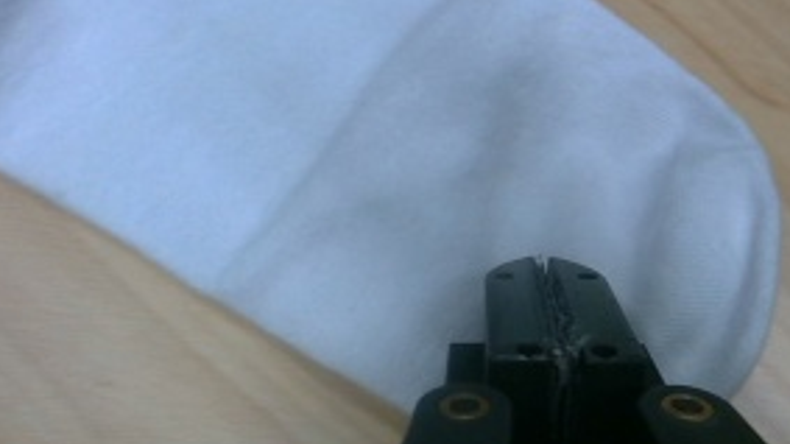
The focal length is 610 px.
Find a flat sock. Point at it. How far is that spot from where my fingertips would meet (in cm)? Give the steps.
Where the fingertips would meet: at (527, 319), depth: about 11.2 cm
Flat sock: at (350, 160), depth: about 11.7 cm
Ahead = object depth - fingertip depth = 11.7 - 11.2 = 0.5 cm
Right of the fingertips: about -3.4 cm
Down from the fingertips: about -3.0 cm
Straight-line distance = sqrt(ahead^2 + right^2 + down^2) = sqrt(0.5^2 + (-3.4)^2 + (-3.0)^2) = 4.6 cm
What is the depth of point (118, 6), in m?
0.117
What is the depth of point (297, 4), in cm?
12.2
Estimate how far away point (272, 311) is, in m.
0.110
